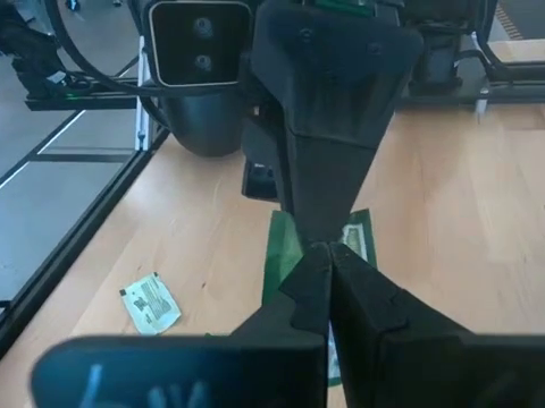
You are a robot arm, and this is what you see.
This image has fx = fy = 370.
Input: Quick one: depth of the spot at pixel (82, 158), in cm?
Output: About 203.3 centimetres.
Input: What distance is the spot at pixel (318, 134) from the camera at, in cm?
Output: Looks like 12.6 centimetres.
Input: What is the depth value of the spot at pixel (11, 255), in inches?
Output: Its depth is about 61.5 inches.
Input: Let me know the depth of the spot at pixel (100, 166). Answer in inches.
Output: The spot at pixel (100, 166) sits about 76.7 inches away.
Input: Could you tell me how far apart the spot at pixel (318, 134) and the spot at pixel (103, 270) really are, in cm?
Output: That's roughly 29.8 centimetres.
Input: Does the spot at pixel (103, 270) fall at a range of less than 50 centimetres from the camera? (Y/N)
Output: Y
